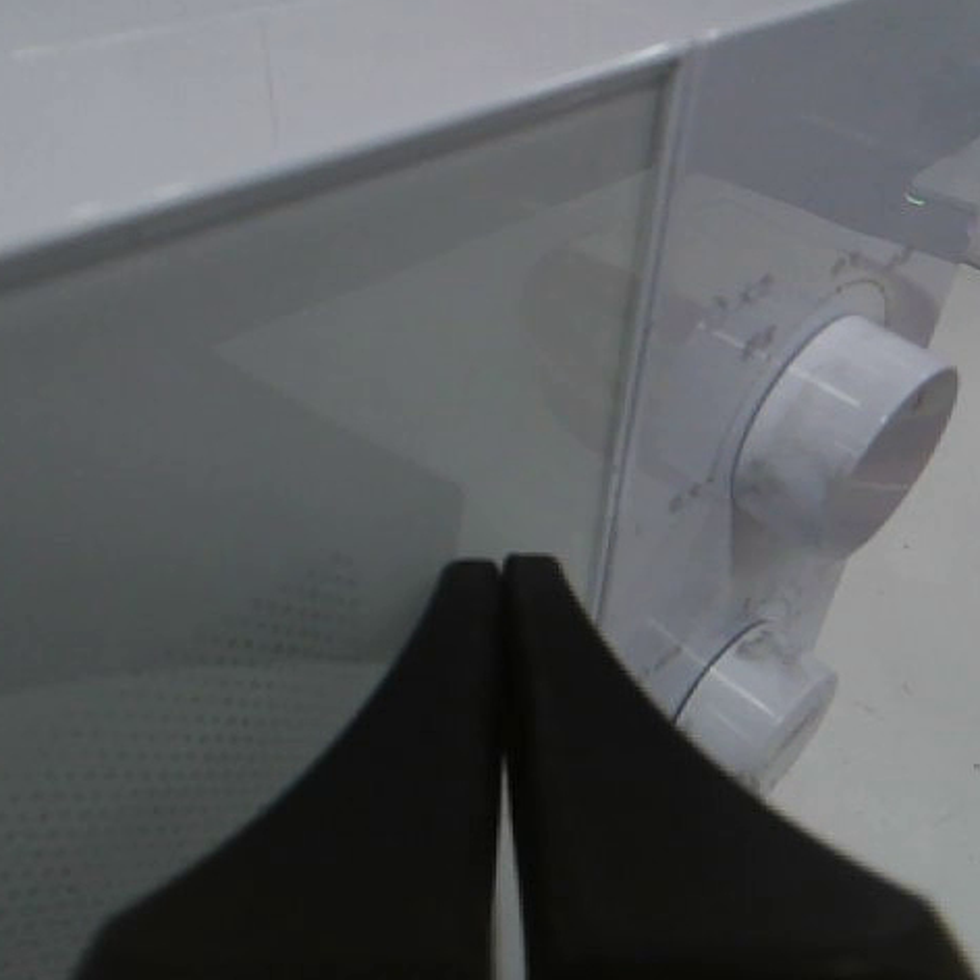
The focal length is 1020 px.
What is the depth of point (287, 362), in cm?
9.0
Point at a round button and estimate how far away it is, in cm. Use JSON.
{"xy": [841, 439], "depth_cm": 14.9}
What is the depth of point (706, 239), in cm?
12.5
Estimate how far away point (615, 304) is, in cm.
12.0
